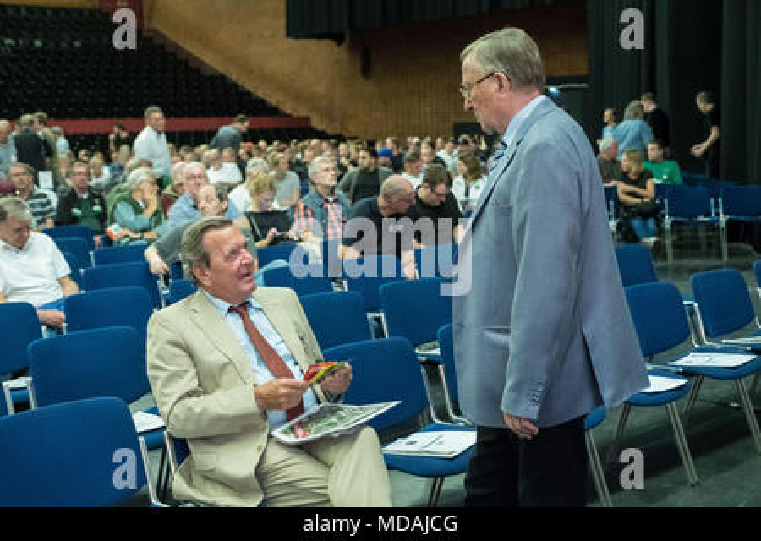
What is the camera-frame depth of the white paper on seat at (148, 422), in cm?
337.9
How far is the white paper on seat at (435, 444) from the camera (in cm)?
307.0
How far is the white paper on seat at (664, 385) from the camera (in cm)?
366.6
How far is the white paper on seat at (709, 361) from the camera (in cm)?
402.9
